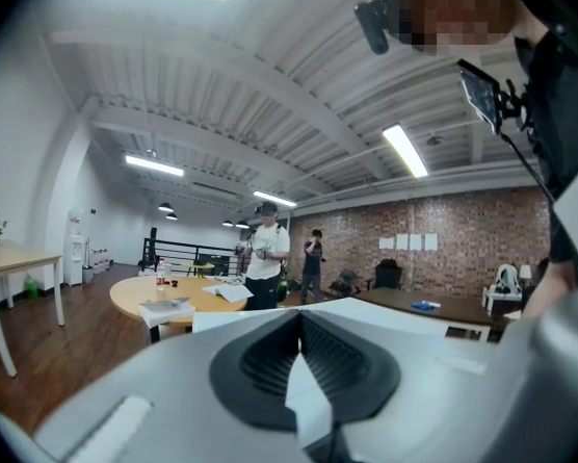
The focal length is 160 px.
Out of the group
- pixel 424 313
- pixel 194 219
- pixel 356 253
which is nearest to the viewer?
pixel 424 313

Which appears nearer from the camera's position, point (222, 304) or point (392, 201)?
point (222, 304)

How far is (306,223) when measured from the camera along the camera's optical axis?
5.011 metres

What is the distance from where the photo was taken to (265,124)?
212.1cm

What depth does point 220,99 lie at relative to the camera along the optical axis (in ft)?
5.391

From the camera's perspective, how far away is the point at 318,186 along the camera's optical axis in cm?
377.5

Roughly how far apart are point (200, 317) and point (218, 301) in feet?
2.744

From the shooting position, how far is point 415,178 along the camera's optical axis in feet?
7.405

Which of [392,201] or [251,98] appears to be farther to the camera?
[392,201]

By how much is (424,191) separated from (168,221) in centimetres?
697.5

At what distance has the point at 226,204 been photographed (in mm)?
5004

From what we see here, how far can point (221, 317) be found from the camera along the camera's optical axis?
0.253 m

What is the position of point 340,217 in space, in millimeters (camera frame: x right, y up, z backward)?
(1350, 360, -3986)

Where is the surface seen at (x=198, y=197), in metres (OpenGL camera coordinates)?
(-2.960, 1.118, -4.690)

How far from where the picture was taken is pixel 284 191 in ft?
15.075

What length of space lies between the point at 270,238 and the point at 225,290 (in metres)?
0.627

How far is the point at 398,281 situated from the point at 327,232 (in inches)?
86.86

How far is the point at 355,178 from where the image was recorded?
3.438m

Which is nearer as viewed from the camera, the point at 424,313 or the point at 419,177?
the point at 424,313

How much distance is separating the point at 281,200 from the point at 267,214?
102.32 inches

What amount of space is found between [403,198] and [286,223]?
3.842 m

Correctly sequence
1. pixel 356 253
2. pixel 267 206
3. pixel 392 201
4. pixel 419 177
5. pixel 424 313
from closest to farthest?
1. pixel 424 313
2. pixel 267 206
3. pixel 419 177
4. pixel 392 201
5. pixel 356 253

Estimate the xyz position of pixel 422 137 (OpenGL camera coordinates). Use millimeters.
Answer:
(1977, 1421, -1687)
